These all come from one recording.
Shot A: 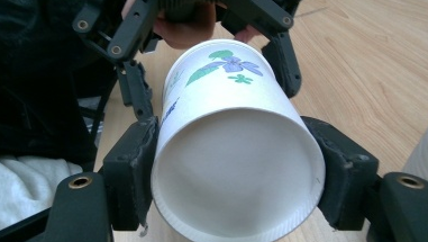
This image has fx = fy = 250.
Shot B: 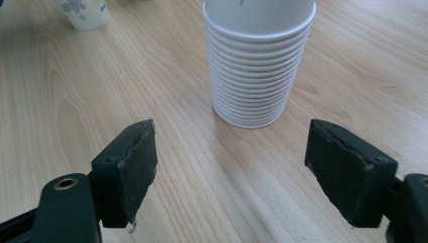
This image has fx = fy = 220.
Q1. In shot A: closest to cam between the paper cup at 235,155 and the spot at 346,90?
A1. Comparing the paper cup at 235,155 and the spot at 346,90, the smaller distance from the camera belongs to the paper cup at 235,155.

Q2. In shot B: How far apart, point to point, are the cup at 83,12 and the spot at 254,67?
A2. The straight-line distance between the cup at 83,12 and the spot at 254,67 is 27.0 cm.

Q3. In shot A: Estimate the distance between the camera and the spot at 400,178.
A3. The range from the camera to the spot at 400,178 is 6.6 cm.

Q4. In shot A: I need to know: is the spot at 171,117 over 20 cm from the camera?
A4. no

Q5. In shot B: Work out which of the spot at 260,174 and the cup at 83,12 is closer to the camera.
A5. Depth-wise, of the spot at 260,174 and the cup at 83,12, the nearer is the spot at 260,174.

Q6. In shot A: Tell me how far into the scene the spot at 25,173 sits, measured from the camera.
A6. Looking through the camera, the spot at 25,173 is about 28.4 cm away.

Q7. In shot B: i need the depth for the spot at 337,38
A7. In camera coordinates, the spot at 337,38 has a depth of 26.5 cm.

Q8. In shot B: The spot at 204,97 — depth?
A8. The spot at 204,97 has a depth from the camera of 22.5 cm.

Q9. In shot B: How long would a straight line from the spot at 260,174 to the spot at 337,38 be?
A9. The direct distance between the spot at 260,174 and the spot at 337,38 works out to 20.3 cm.

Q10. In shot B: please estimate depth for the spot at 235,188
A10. The spot at 235,188 has a depth from the camera of 17.1 cm.

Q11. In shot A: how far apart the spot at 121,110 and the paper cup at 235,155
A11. Between the spot at 121,110 and the paper cup at 235,155, the distance is 32.0 cm.

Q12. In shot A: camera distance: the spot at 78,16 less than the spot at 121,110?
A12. yes

